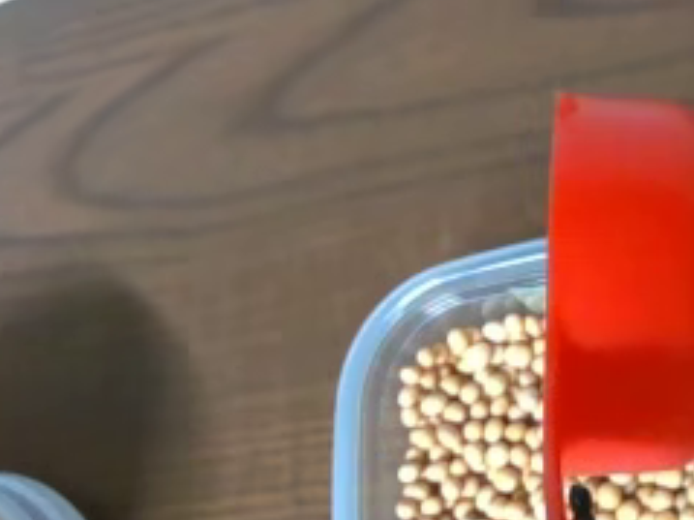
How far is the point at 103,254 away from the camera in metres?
0.438

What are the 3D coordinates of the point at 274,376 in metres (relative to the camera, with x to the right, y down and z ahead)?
(-0.026, 0.044, 0.369)

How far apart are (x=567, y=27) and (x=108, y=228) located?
0.218 m

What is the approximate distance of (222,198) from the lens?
408mm

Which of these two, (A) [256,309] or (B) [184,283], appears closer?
(A) [256,309]

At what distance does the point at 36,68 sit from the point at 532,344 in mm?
331

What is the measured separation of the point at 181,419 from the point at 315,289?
7.6 cm

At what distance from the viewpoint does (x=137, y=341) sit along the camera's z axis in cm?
41.2

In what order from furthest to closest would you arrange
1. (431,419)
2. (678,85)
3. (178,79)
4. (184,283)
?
(178,79) > (184,283) > (678,85) > (431,419)

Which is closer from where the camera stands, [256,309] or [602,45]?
[602,45]

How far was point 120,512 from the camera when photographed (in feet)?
1.288

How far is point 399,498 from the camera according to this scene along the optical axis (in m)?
0.257

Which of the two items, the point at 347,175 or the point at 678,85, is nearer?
the point at 678,85

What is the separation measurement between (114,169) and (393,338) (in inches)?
8.92

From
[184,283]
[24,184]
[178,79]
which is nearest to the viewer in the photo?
[184,283]

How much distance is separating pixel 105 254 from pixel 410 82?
0.156m

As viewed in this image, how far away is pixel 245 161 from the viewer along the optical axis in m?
0.407

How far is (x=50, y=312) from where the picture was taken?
1.463 feet

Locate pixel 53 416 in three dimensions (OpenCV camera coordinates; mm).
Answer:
(-120, 67, 427)

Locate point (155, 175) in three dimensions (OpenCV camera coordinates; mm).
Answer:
(-78, -35, 433)

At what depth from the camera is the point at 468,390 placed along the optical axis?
0.258 metres

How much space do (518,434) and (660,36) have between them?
0.156 m

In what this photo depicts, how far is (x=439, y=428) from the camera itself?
25.8 centimetres
